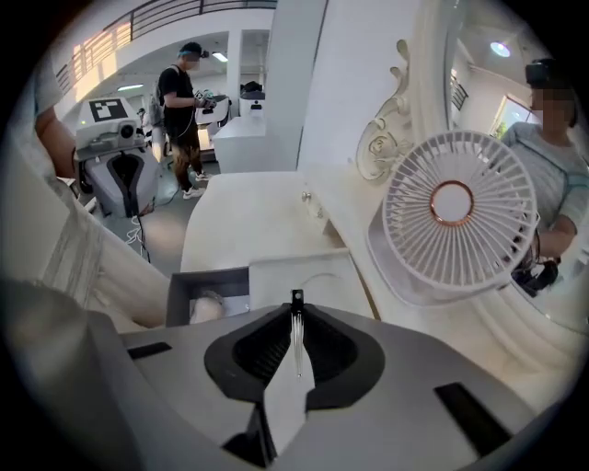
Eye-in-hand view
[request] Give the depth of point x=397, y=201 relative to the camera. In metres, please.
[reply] Maybe 0.132 metres.
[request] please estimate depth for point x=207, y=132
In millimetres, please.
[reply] About 1171 millimetres from the camera.
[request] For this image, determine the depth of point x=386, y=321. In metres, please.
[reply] About 0.131 metres.
